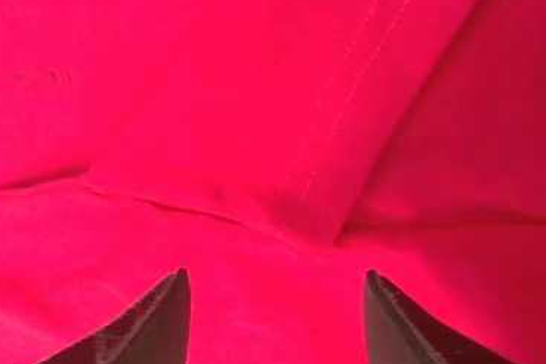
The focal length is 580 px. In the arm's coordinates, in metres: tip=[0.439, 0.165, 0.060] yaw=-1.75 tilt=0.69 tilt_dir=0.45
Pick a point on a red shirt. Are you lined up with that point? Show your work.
Red shirt: pixel (182, 28)
Going straight down, the gripper lands at: (330, 239)
Gap right in the picture ≈ -0.051 m
Gap up in the picture ≈ 0.063 m
Picture right, in the arm's axes = (cos(yaw), sin(yaw)) = (cos(-1.75), sin(-1.75)) = (-0.178, -0.984)
Picture up, in the arm's axes = (-sin(yaw), cos(yaw)) = (0.984, -0.178)
Move = gap right * picture right + gap up * picture up = -0.051 * (-0.178, -0.984) + 0.063 * (0.984, -0.178) = (0.071, 0.039) m
Goal = tip + move = (0.439, 0.165) + (0.071, 0.039) = (0.510, 0.204) m
Length of the move = sqrt(0.071^2 + 0.039^2) = 0.081 m
Lined up (within 0.02 m)? 0.081 >= 0.02, so no
